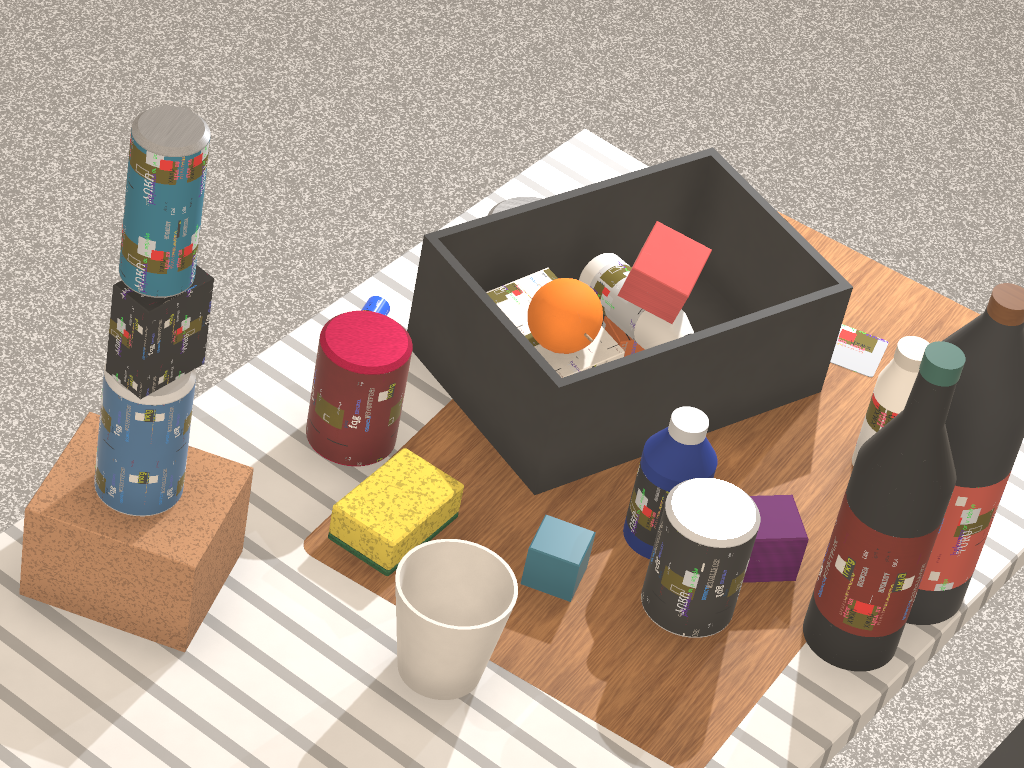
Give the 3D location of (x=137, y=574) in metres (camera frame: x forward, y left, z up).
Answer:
(2.211, 0.276, -0.140)

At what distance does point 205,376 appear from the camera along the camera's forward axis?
150.53 inches

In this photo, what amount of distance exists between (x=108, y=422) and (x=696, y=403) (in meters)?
0.54

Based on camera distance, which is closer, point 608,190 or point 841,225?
point 608,190

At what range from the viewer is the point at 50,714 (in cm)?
218.6

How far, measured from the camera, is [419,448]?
2.45m

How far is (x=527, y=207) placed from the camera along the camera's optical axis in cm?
251.0

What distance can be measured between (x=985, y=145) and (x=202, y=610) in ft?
8.00

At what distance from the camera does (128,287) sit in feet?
6.86

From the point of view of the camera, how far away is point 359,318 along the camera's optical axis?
7.841 ft

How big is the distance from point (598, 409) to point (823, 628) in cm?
25.2

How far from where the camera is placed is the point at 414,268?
2.62 metres

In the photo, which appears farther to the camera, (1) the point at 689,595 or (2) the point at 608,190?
(2) the point at 608,190

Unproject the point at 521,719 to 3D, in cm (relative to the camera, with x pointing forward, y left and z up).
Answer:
(225.3, -0.7, -25.2)

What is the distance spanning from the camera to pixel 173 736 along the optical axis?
7.180 ft

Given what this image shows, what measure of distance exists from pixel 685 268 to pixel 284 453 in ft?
1.19
